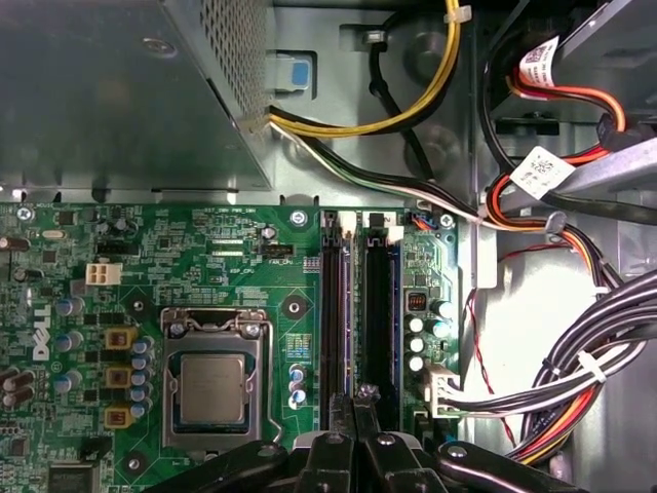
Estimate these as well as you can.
the shiny square chip near [210, 385] est. width - 3 cm
more distant: the green board near [206, 258] or the big metal box near [124, 92] - The green board
the shiny square chip near [210, 385] distance from viewpoint - 19 cm
